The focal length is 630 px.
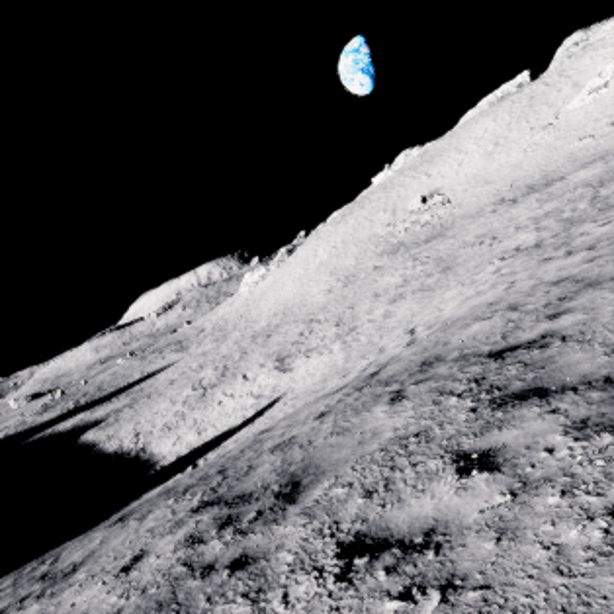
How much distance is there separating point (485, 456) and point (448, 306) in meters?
19.7

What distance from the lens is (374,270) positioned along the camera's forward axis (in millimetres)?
57252

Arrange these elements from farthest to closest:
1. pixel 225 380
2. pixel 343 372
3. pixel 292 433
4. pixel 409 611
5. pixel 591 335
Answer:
pixel 225 380
pixel 343 372
pixel 292 433
pixel 591 335
pixel 409 611

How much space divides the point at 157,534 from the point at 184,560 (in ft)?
6.49

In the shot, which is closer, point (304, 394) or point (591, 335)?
point (591, 335)

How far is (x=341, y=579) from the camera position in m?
3.77

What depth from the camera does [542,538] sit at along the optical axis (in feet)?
10.0

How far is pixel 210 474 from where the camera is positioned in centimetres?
1129

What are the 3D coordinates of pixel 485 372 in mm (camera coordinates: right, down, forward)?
(2013, 731, 6826)

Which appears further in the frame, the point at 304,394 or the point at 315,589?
the point at 304,394

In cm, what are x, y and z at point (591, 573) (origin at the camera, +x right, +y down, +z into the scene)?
(124, 115, 261)

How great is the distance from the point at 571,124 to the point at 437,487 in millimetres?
61190

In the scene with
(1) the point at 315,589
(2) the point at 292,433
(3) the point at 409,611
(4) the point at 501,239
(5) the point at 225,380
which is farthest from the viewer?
(5) the point at 225,380

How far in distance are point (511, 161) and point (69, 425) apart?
57152mm

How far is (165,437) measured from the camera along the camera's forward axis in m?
44.8

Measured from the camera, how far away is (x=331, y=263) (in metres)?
73.1

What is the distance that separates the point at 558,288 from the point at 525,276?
594 centimetres

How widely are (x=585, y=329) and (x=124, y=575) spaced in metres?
5.33

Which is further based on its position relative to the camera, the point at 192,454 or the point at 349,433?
the point at 192,454

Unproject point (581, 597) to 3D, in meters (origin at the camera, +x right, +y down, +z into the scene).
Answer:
(1.14, 1.20, 2.50)

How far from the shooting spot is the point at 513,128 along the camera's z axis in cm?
6673

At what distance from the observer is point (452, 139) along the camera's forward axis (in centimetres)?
7714

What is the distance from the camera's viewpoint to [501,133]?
6786 cm
